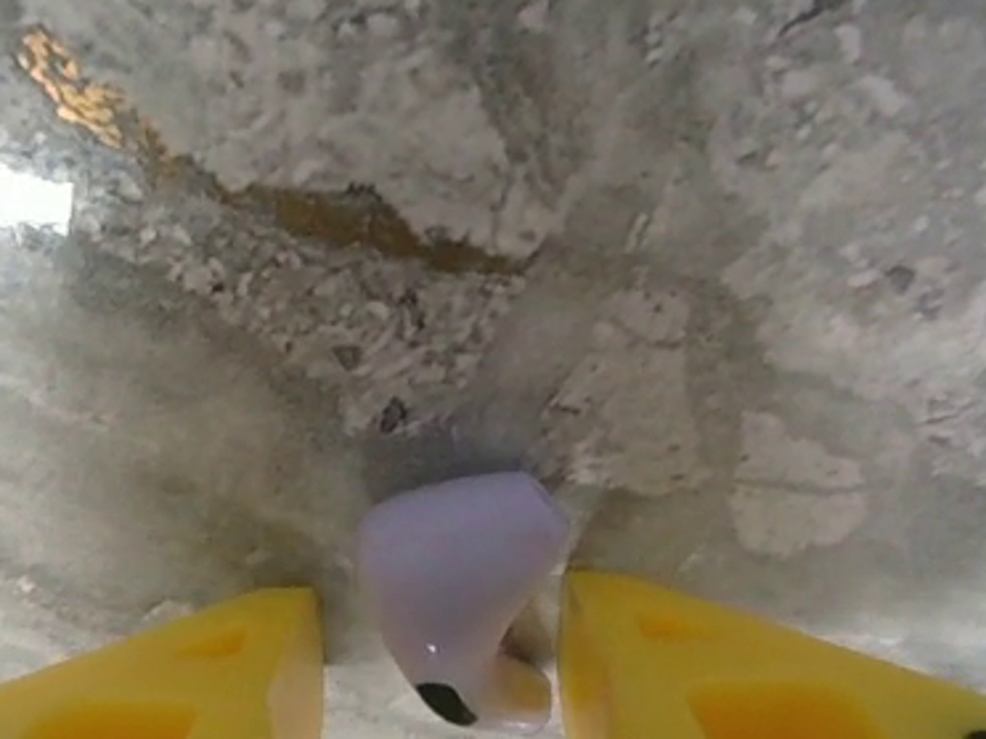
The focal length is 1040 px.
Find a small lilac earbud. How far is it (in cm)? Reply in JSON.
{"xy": [457, 554], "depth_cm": 7.7}
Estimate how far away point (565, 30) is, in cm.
6.5
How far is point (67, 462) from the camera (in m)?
0.083
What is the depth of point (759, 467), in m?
0.085
